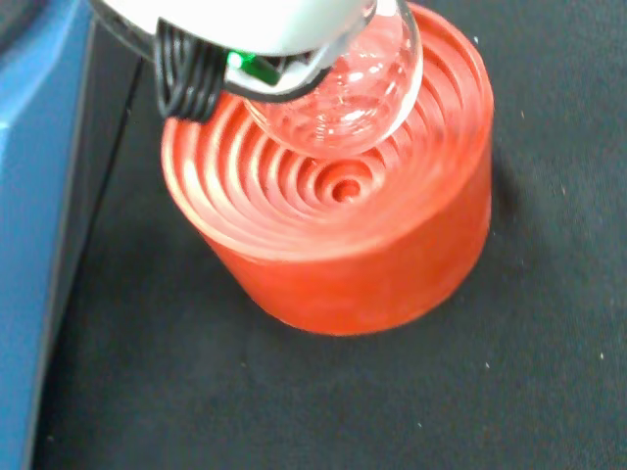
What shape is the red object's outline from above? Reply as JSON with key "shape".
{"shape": "round"}
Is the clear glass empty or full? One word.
Empty
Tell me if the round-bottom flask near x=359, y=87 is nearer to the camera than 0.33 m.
yep
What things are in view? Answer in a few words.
Red ridged stand, clear round glass, white gripper with black cables, blue object, dark surface
